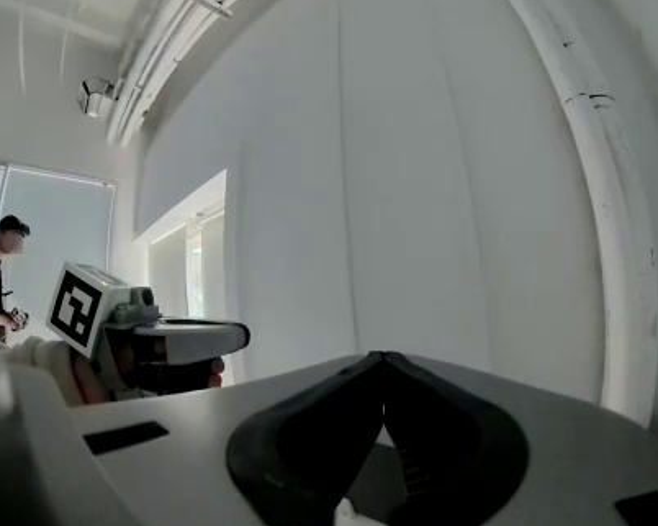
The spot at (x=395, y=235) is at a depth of 0.495m.
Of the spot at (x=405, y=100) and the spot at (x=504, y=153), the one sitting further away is the spot at (x=405, y=100).
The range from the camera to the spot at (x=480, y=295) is 0.388m.
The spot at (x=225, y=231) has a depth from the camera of 0.926m.
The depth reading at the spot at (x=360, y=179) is 0.545m.
